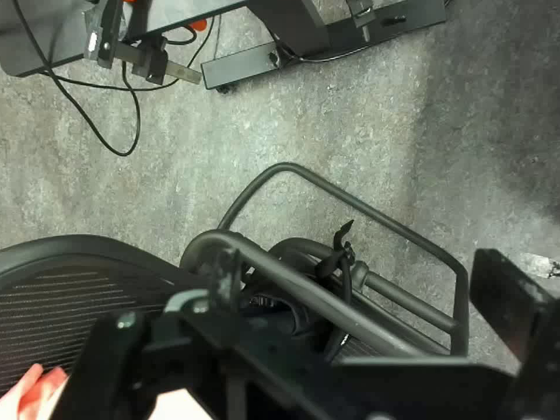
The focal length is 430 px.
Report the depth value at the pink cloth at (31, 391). approx. 0.408 m
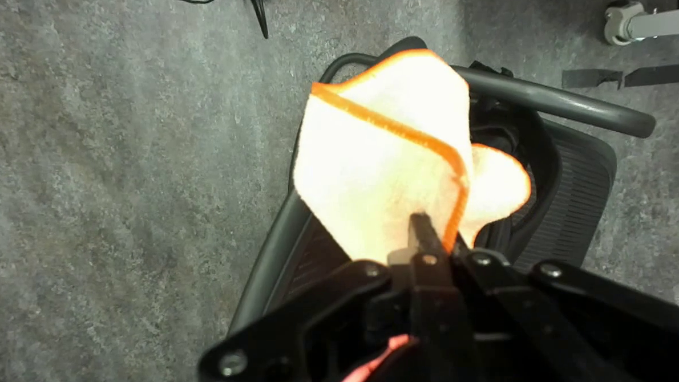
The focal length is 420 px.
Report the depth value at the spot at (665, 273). approx. 1.388 m
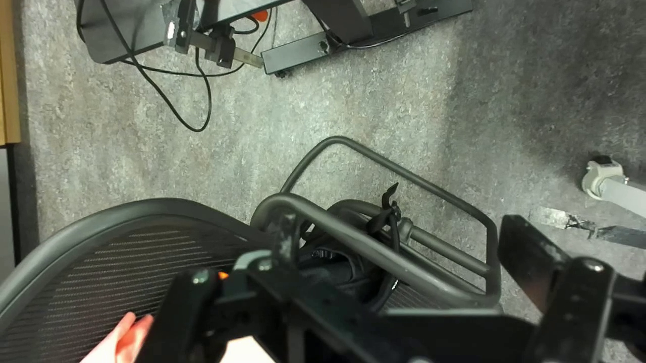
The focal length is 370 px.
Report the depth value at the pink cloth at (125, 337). approx. 0.410 m
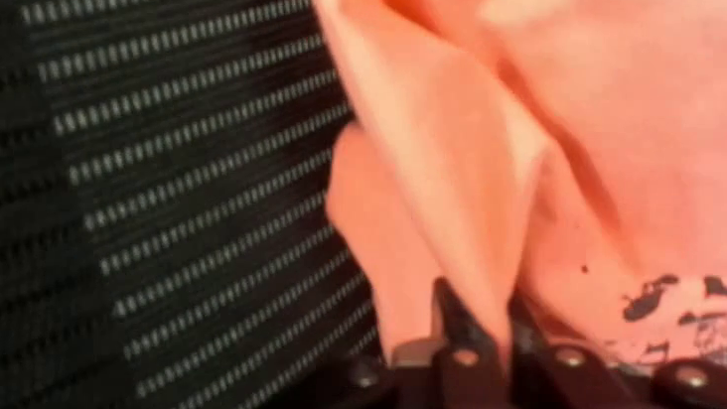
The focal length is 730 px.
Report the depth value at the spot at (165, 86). approx. 0.162 m
